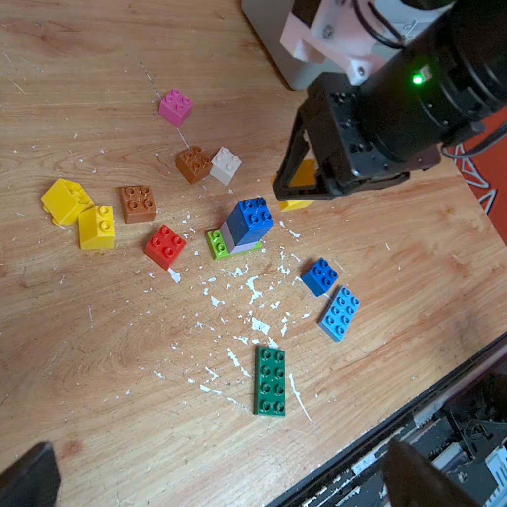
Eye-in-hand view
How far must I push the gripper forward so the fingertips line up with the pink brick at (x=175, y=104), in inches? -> About 15.9 inches, forward only.
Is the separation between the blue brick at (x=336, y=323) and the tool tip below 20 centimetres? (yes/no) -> No
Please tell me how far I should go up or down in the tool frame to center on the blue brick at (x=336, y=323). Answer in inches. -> Move 5.8 inches down.
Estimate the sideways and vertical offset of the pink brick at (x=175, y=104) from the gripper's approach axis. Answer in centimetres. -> Go 5.3 centimetres to the left and 7.3 centimetres up.
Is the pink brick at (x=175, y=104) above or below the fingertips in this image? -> The pink brick at (x=175, y=104) appears above the fingertips in the image.
